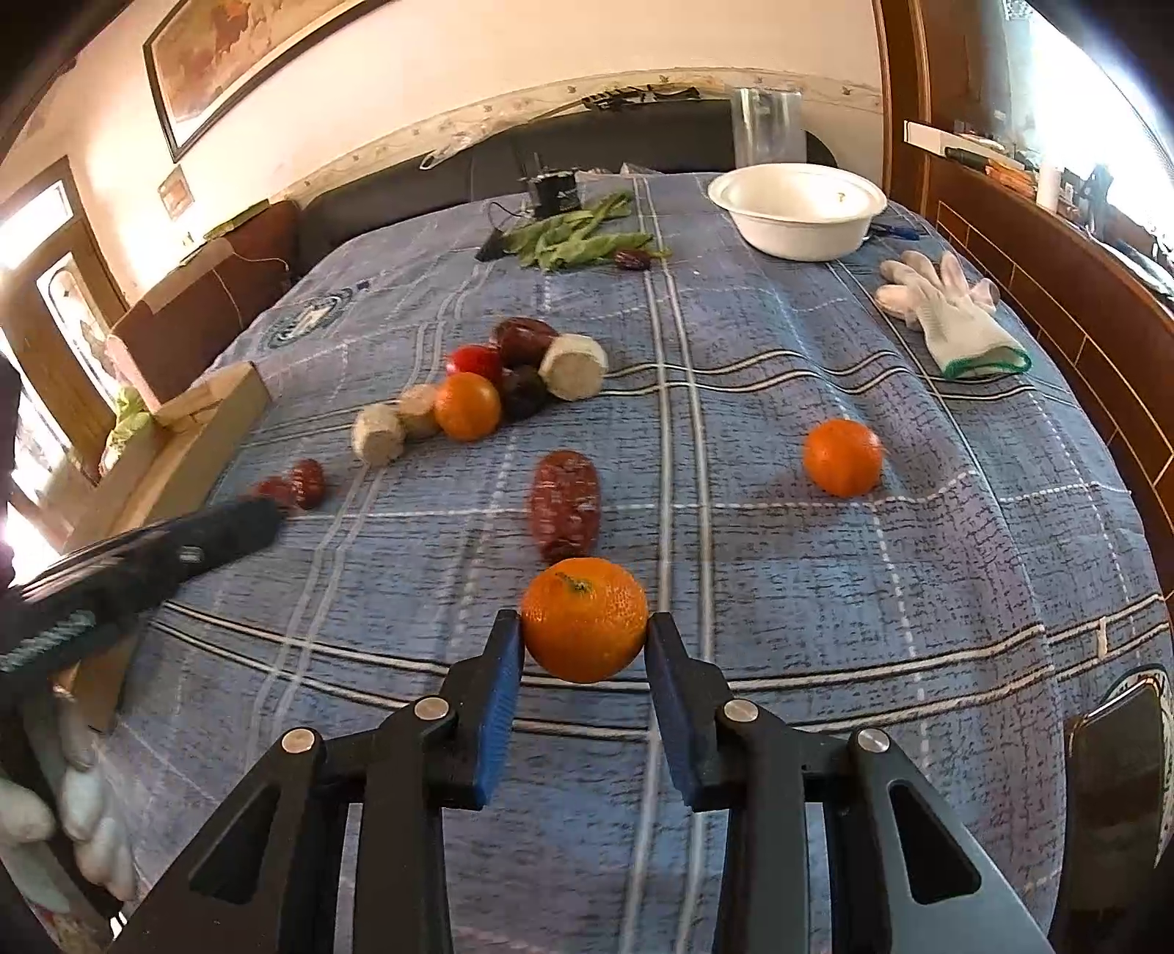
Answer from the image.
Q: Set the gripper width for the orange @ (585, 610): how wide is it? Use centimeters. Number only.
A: 3.2
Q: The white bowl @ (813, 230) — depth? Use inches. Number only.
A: 9.7
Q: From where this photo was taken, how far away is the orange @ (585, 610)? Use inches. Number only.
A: 4.2
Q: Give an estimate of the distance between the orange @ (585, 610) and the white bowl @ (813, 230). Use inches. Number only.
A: 12.2
